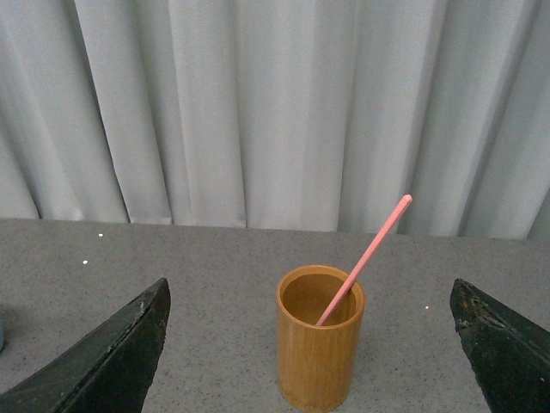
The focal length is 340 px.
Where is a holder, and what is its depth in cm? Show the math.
Position in the image: (318, 347)
Edge pixels: (278, 339), (357, 339)
Span in pixels = 357 - 278 = 79 px
Actual span ~ 7.4 cm
Depth = focal length * actual span / span in pixels = 340 * 7.4 / 79 = 31.8 cm
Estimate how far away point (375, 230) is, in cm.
65.2
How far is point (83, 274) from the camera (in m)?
0.531
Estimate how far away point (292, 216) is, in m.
0.628
